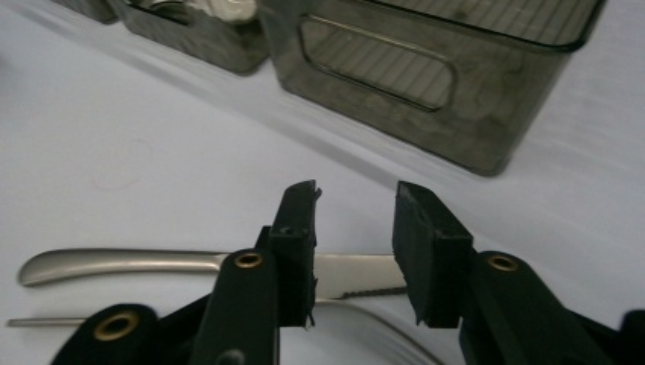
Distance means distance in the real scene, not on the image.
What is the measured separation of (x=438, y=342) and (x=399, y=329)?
0.62 inches

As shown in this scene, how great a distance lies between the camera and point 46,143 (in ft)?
0.741

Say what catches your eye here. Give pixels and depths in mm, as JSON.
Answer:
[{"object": "knife", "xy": [183, 268], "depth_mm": 160}]

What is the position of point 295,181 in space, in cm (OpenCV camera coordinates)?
(-1.4, -0.1, 18.1)

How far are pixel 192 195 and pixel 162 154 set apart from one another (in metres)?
0.041

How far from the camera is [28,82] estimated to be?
0.880 feet

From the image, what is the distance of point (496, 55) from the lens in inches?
4.58

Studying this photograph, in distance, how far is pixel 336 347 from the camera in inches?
5.32

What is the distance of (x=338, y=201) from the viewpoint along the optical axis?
0.171 metres

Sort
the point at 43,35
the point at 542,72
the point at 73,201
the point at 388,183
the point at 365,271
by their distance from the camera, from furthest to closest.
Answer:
the point at 43,35, the point at 73,201, the point at 388,183, the point at 365,271, the point at 542,72

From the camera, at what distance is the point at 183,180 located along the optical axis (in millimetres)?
193

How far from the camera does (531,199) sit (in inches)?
6.18

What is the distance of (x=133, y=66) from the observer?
0.260 m

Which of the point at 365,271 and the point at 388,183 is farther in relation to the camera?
the point at 388,183

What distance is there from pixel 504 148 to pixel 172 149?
18.5cm

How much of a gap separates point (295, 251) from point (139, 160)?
0.173 metres

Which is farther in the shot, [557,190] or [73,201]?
[73,201]

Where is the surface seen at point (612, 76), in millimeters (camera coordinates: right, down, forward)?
(170, -62, 191)
